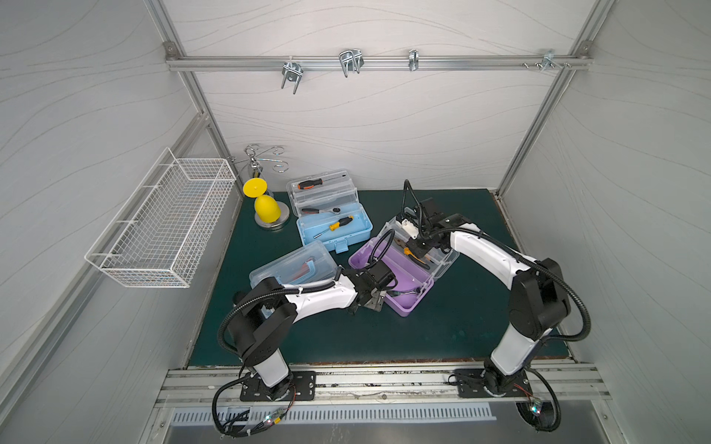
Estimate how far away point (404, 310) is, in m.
0.83
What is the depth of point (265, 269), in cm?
85.3
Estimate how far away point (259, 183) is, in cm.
87.7
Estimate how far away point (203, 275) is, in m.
0.93
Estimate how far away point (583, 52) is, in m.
0.80
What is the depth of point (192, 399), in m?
0.73
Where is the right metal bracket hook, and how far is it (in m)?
(548, 59), 0.785 m
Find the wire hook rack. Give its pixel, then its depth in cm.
(256, 160), 92.0 cm
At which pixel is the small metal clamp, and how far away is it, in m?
(413, 61), 0.805 m
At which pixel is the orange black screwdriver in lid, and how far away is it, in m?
(304, 185), 1.059 m
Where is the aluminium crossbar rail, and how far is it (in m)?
(374, 61), 0.799 m
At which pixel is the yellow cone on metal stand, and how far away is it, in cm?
(269, 213), 96.8 cm
